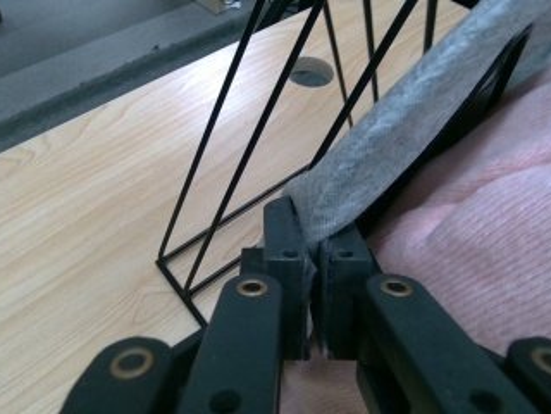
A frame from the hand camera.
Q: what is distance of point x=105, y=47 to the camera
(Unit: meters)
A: 1.316 meters.
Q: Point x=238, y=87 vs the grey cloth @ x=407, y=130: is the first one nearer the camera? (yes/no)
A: No
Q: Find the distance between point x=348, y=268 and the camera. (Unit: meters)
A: I'd estimate 0.079 meters.
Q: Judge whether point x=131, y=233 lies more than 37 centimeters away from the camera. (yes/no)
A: No
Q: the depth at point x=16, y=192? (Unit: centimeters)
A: Depth: 27.0 centimeters.
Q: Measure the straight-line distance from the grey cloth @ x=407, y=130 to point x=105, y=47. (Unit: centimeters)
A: Straight line: 149.2 centimeters.
